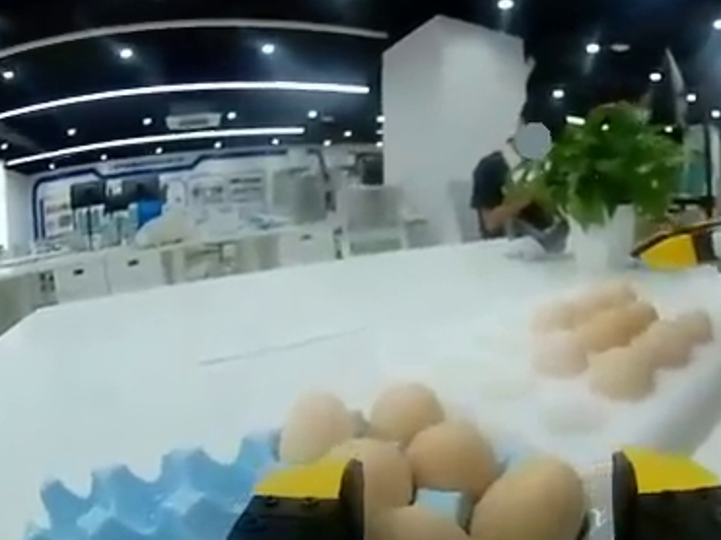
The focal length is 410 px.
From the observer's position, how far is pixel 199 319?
61.3 cm

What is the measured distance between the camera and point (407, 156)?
149.20 inches

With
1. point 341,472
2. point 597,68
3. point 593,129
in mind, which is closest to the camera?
point 341,472

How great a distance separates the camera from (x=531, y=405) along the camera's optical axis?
0.21 metres

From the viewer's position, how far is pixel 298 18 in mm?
3576

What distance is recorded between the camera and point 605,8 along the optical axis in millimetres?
2780

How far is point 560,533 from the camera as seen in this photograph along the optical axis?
107 mm

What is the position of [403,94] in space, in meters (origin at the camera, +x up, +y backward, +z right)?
(1.687, -3.719, 0.340)

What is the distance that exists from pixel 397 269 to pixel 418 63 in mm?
3181

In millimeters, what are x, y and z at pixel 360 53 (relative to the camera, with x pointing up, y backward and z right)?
(2492, -4360, -134)

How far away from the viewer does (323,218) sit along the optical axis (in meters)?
3.46

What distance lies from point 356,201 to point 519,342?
2.74 m

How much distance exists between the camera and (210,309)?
66.8 cm

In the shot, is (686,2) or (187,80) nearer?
(686,2)

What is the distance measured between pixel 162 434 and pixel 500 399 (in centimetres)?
25.2

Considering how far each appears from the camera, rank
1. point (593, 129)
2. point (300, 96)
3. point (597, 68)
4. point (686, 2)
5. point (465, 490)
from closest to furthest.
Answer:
point (465, 490)
point (593, 129)
point (686, 2)
point (597, 68)
point (300, 96)

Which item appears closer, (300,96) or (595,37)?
(595,37)

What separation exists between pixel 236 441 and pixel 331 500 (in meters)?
0.21

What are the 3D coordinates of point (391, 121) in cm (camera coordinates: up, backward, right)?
(148.1, -395.2, 25.9)

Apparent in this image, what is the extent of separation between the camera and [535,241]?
879 mm

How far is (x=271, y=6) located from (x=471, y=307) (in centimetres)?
393.7

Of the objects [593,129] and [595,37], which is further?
[595,37]

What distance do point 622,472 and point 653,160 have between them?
2.487ft
